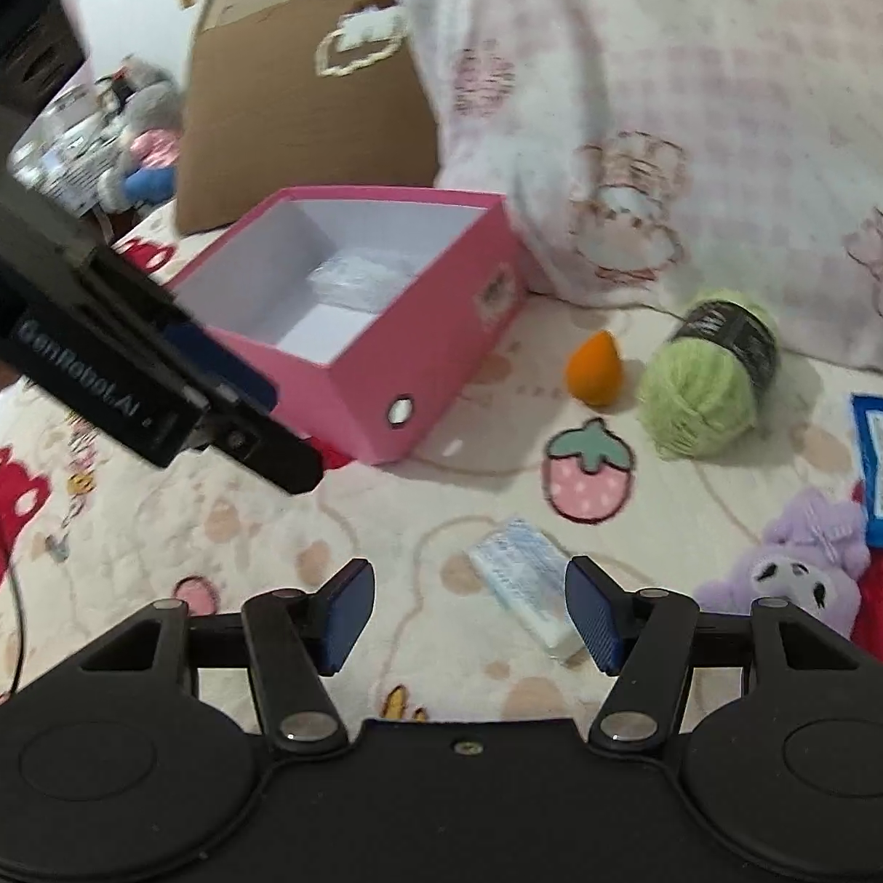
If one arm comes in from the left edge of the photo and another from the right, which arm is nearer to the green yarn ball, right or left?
right
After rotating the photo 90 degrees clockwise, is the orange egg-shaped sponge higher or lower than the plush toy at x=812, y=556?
higher
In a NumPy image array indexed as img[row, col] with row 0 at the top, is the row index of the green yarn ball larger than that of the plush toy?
no
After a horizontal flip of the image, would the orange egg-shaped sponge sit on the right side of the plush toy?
yes
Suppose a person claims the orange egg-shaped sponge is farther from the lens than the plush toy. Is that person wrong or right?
right
